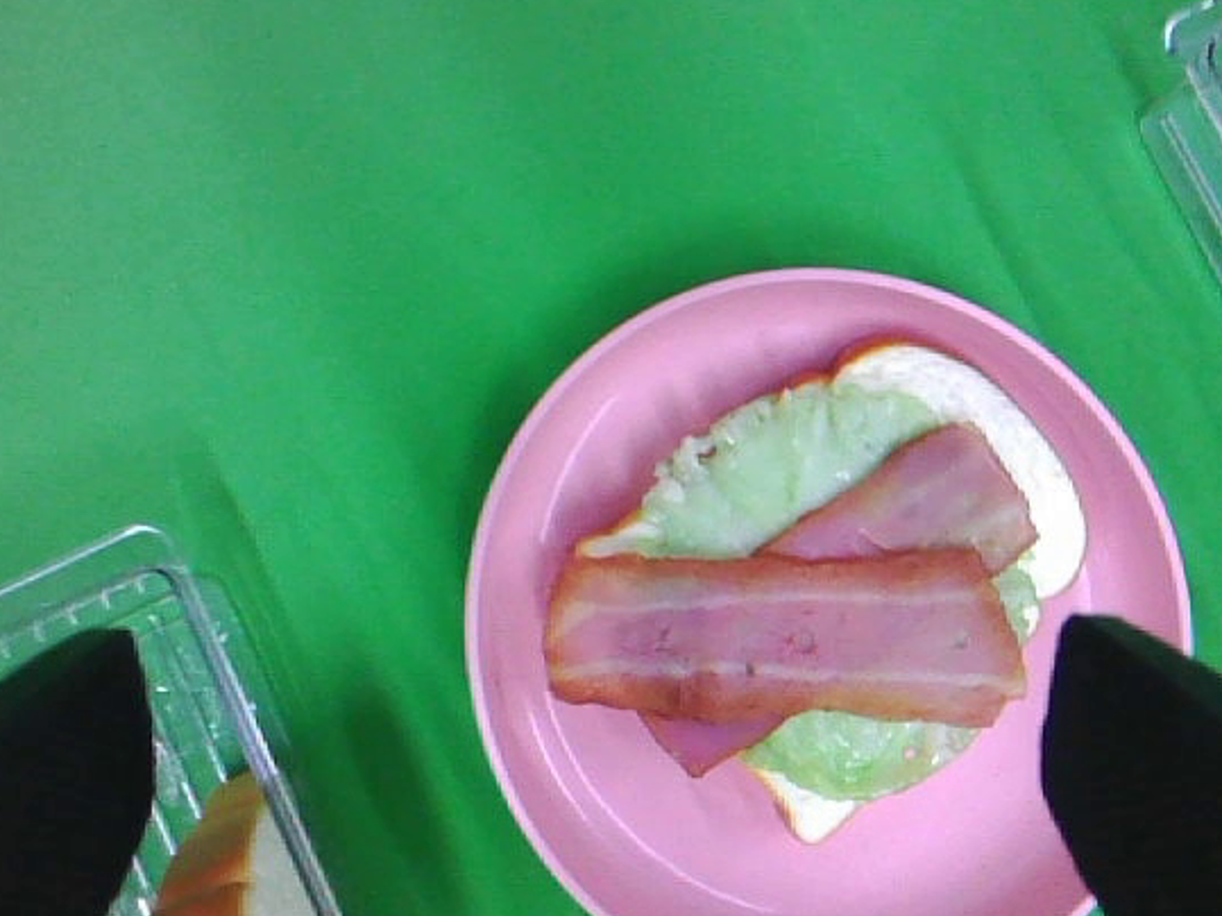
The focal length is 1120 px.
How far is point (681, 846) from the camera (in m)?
0.336
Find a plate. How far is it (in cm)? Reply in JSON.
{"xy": [946, 885], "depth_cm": 33.4}
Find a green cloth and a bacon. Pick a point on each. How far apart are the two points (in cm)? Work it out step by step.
Green cloth: pixel (261, 205), depth ≈ 35.4 cm
Bacon: pixel (896, 635), depth ≈ 32.2 cm
Offset in the image plane ≈ 23.1 cm
Depth offset = 35.4 - 32.2 = 3.2 cm
Distance = √(offset in the image plane² + depth offset²) = √(23.1² + 3.2²) = 23.3 cm
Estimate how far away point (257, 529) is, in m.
0.346
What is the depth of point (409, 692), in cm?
34.4
